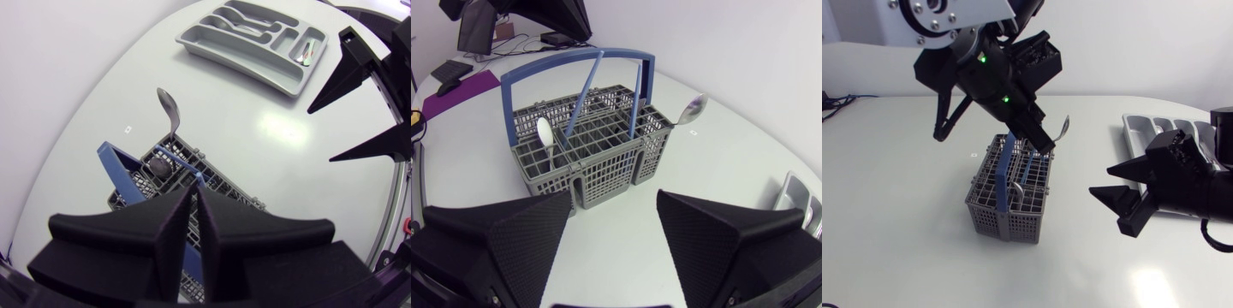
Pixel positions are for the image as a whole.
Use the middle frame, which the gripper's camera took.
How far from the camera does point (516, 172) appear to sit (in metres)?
0.336

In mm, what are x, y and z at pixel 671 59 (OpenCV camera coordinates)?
(222, -376, 691)

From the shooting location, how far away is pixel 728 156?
1.388 feet

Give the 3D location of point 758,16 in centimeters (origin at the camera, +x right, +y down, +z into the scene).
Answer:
(44.9, -42.2, 36.6)

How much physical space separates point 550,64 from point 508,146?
0.271 meters

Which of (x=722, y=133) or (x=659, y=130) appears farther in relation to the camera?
(x=722, y=133)

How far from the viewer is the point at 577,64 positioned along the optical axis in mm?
742

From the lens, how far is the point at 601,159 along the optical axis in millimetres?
228

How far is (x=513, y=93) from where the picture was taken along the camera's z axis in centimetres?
54.2

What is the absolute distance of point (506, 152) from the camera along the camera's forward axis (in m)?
0.367

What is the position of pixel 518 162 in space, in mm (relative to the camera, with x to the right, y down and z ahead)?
(-111, 10, 202)

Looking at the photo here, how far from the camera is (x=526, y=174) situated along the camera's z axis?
192 mm

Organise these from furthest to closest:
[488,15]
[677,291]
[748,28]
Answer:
[488,15]
[748,28]
[677,291]

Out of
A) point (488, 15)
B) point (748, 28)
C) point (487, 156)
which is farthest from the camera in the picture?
point (488, 15)

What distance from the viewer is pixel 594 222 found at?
0.288 metres

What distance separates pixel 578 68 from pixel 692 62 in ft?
1.468

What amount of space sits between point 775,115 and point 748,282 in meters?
0.698

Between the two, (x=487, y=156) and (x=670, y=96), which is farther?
(x=670, y=96)

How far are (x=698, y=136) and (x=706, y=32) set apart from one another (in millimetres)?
400

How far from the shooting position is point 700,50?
23.17 inches

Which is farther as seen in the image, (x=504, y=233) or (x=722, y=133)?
(x=722, y=133)

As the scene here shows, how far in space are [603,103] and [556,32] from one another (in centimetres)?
105.9

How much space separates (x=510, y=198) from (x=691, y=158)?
37.2cm
